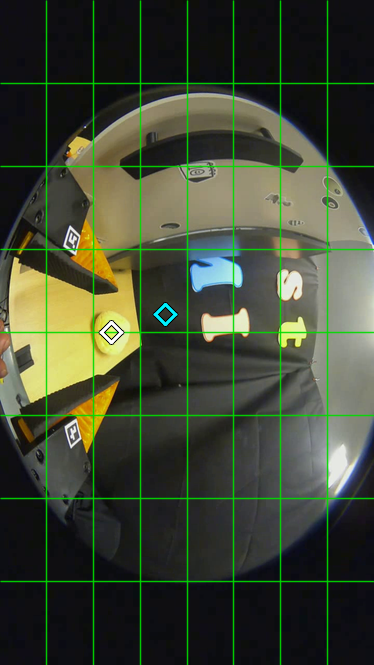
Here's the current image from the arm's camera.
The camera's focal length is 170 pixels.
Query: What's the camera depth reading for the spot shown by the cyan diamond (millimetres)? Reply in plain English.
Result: I'd say 892 mm.
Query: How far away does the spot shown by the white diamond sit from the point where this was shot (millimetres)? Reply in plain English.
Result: Its depth is about 462 mm.
